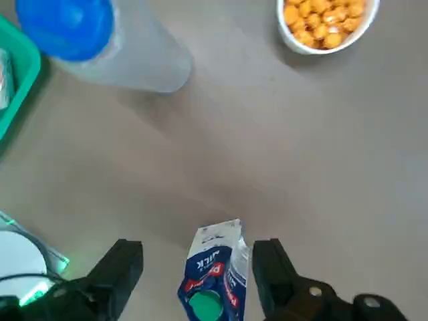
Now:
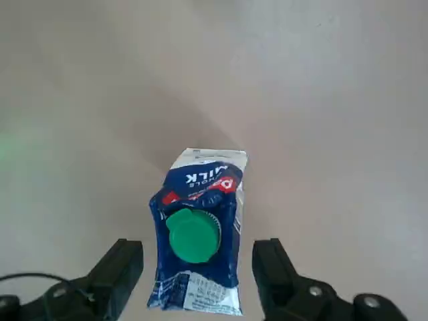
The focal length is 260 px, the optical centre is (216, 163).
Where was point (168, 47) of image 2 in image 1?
[164, 168]
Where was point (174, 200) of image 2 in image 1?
[191, 285]
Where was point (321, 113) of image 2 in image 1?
[281, 177]
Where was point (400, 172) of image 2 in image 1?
[356, 199]
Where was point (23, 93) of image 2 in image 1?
[81, 224]
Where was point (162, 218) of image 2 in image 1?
[186, 301]
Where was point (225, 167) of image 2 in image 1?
[218, 252]
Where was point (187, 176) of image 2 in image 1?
[197, 263]
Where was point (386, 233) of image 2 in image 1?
[368, 245]
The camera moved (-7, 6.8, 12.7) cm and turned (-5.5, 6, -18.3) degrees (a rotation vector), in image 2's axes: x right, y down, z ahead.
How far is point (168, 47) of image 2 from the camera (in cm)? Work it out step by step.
Match in image 1: (164, 168)
Lens distortion: small
Corrected for the turn = (164, 168) rotated by (5.5, -6, 18.3) degrees = (140, 122)
Parallax in y = 122 − 47 = 75 px
Pixels from centre = 122 − 163 = -41 px
Depth = (focal length × move down − pixels from centre × move ahead) / parallax = (260 × 6.8 − (-41) × 12.7) / 75 = (1768 − (-520.7)) / 75 = 2288.7 / 75 = 30.5 cm
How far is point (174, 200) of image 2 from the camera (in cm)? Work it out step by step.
Match in image 1: (191, 285)
Lens distortion: small
Corrected for the turn = (191, 285) rotated by (5.5, -6, 18.3) degrees = (132, 241)
Parallax in x = 132 − 174 = -42 px
Pixels from centre = 132 − 216 = -84 px
Depth = (focal length × move right − pixels from centre × move ahead) / parallax = (260 × (-7) − (-84) × 12.7) / (-42) = (-1820 − (-1066.8)) / (-42) = -753.2 / (-42) = 17.9 cm
